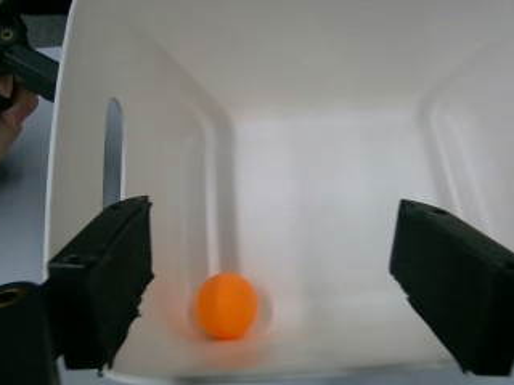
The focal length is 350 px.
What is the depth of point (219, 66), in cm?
23.9
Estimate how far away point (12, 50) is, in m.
0.160
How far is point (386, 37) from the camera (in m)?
0.228
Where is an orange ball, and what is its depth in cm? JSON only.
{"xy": [227, 305], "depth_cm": 22.3}
